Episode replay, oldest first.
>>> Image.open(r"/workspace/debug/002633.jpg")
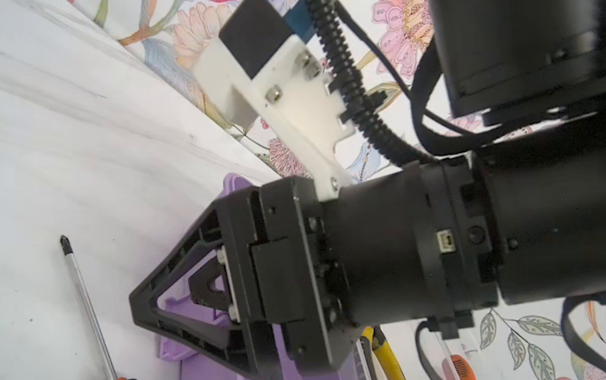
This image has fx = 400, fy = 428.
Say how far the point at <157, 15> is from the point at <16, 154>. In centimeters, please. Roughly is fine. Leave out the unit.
32

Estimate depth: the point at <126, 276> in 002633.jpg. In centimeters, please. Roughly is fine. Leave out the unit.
29

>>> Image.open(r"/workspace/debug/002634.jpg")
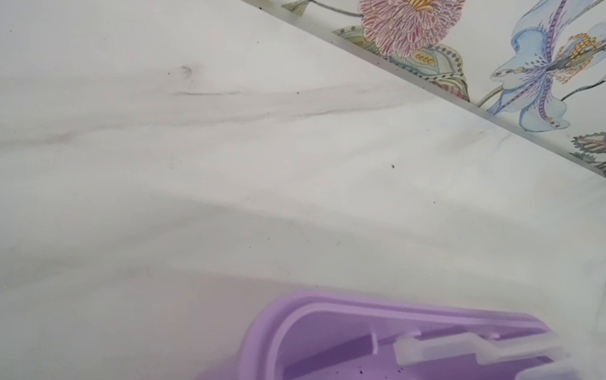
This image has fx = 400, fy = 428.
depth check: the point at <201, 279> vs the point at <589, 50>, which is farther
point at <589, 50>

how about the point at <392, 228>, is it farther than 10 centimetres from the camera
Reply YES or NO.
YES

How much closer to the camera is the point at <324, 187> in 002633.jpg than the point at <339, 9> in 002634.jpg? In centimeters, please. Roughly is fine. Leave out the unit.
19

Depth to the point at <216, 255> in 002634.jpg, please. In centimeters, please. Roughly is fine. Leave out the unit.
18

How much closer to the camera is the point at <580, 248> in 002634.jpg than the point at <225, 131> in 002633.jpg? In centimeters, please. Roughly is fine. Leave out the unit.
23

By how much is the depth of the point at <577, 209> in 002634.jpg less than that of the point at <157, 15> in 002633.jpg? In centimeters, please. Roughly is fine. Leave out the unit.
7

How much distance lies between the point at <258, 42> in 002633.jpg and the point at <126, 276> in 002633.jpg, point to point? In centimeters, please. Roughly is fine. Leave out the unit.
20

